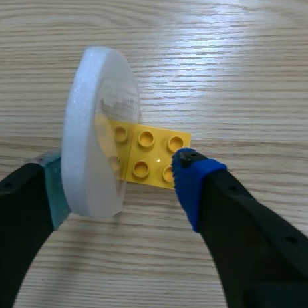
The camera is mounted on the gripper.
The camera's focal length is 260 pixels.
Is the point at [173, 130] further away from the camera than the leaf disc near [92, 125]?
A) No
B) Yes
B
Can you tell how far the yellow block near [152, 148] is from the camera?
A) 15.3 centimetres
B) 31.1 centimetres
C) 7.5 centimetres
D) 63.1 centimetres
A
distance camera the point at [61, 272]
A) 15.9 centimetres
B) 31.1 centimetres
A
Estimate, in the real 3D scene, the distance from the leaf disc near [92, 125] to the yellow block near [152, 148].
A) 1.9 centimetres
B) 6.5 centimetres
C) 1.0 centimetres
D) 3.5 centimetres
B
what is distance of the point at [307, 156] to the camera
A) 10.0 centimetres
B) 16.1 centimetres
B
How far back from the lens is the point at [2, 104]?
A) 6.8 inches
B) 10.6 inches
A
